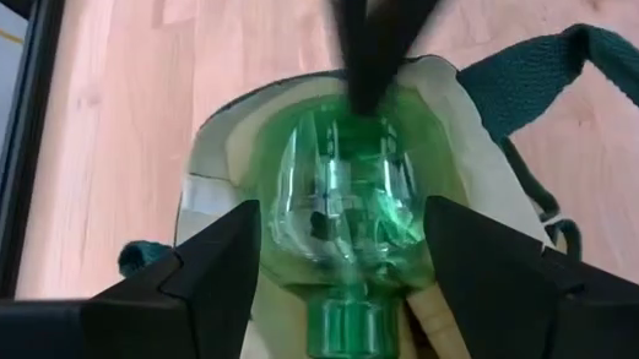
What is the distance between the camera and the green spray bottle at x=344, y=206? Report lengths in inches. I'd say 5 inches.
